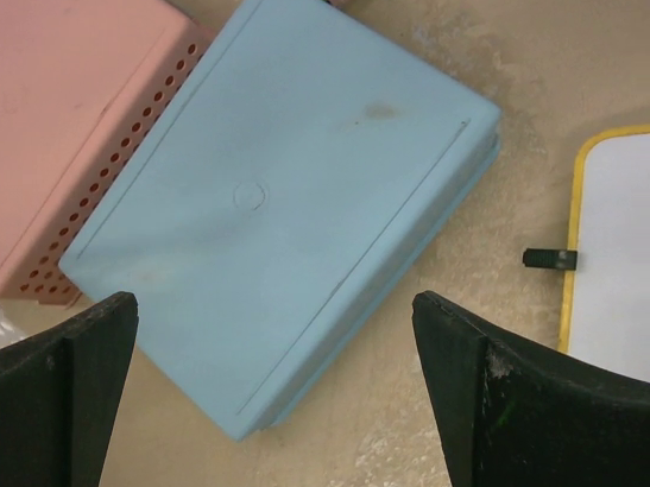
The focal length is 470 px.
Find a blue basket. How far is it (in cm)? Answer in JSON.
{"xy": [270, 198], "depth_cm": 30.8}
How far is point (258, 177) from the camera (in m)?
0.311
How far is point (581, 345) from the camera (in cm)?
29.6
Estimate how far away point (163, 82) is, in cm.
35.5
